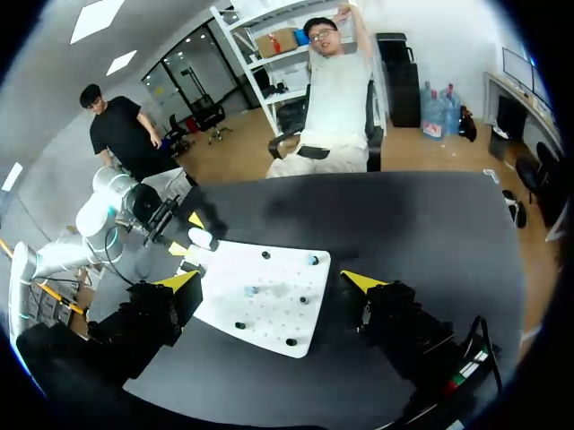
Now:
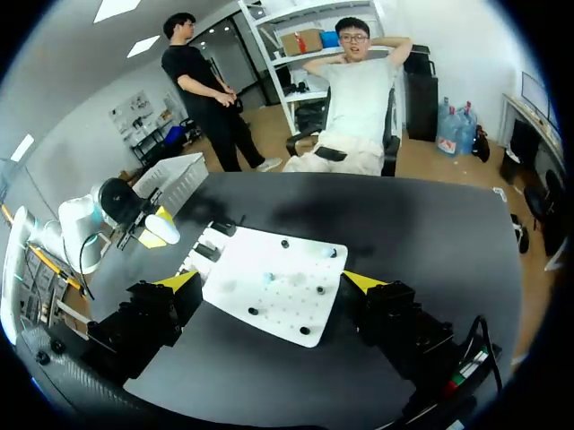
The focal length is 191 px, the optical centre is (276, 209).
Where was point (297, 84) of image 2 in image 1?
[275, 85]
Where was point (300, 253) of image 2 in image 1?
[282, 263]
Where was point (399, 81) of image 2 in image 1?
[377, 70]
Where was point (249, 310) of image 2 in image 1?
[236, 324]
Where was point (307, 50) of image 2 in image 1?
[282, 50]
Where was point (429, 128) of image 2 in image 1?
[412, 114]
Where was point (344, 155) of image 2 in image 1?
[327, 151]
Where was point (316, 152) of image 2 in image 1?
[298, 152]
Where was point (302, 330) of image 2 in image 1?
[288, 341]
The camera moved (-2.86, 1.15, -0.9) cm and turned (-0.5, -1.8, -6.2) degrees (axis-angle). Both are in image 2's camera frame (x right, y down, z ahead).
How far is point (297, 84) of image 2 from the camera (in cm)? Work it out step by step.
Same point in image 1: (275, 85)
Lens distortion: too large to triangulate
Depth ≈ 163.7 cm
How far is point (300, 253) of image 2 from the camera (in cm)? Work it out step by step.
Same point in image 1: (282, 263)
Lens distortion: small
Without the rotation = (282, 263) rotated by (0.5, 1.8, 6.2) degrees = (282, 262)
Disparity in x = 282 − 300 = -18 px
Pixels from centre = 282 − 276 = 6 px
Depth = (focal length × move right − pixels from centre × move ahead) ÷ disparity = (191 × (-2.86) − 6 × (-0.9)) ÷ (-18) = (-546.26 − (-5.4)) ÷ (-18) = -540.86 ÷ (-18) = 30.0 cm
